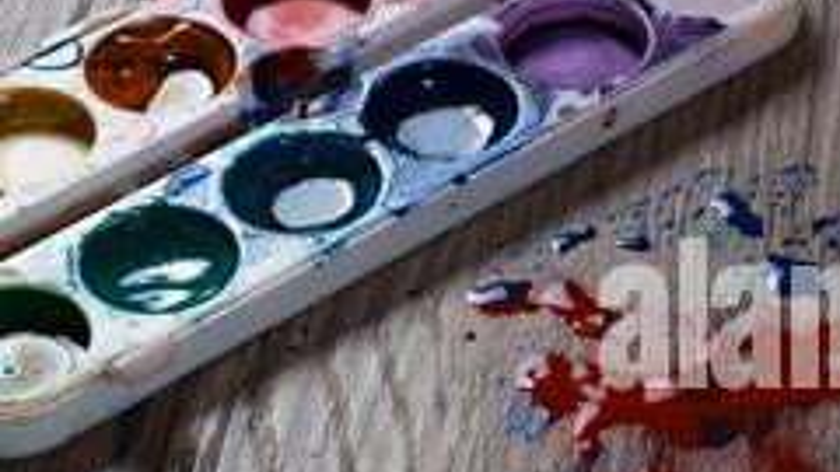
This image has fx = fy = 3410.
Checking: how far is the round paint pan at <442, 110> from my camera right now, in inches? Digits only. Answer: 20.7
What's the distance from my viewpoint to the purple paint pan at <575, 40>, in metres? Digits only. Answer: 0.537
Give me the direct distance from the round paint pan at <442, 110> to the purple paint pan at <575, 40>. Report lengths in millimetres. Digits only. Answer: 26
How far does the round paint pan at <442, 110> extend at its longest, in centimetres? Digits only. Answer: 2.6
